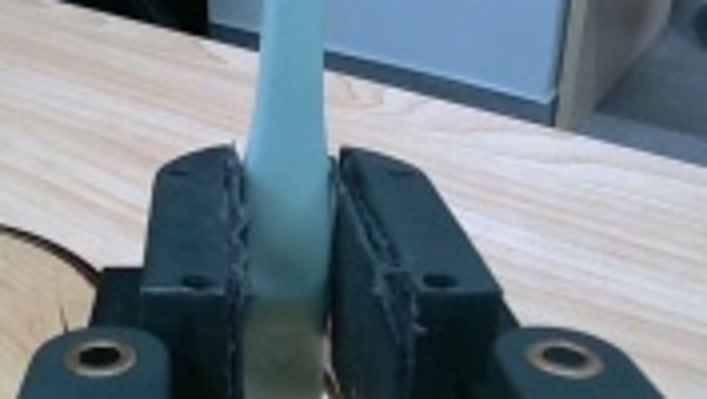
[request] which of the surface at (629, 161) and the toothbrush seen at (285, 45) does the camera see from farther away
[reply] The surface at (629, 161)
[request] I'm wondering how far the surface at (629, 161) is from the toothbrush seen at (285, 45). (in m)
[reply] 0.255 meters
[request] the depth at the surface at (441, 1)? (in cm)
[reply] 145.6 centimeters
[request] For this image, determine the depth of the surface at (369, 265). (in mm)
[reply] 85 millimeters
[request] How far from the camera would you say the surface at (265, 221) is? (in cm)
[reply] 9.6 centimeters
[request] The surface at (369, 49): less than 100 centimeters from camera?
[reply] No
